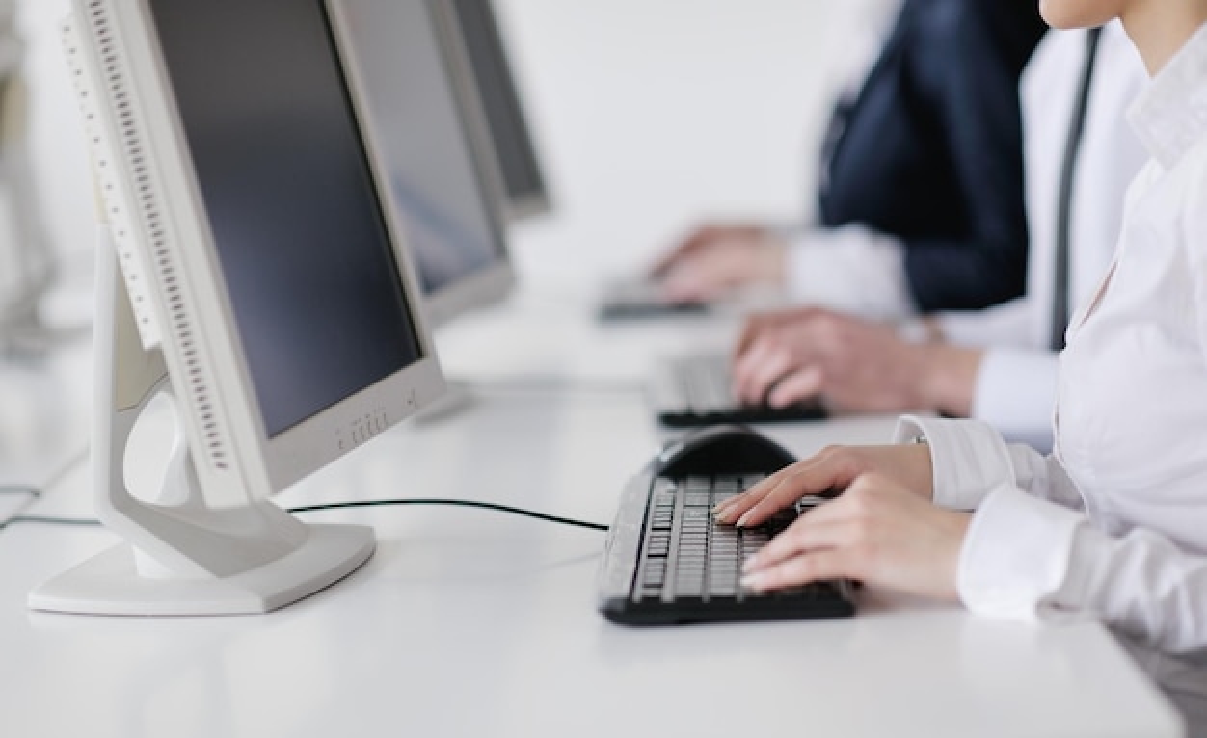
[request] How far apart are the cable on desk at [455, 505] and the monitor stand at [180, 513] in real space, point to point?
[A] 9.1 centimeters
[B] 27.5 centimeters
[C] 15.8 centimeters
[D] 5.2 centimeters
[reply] B
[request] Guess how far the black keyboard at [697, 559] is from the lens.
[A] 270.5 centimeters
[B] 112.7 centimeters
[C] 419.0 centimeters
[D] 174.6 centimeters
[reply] D
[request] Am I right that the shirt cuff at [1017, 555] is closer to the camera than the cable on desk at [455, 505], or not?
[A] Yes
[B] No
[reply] A
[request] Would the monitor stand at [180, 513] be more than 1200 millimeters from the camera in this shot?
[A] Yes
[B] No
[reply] A
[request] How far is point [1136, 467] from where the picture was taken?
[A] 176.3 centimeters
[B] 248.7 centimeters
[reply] A
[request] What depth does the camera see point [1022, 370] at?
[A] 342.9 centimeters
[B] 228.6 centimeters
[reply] B
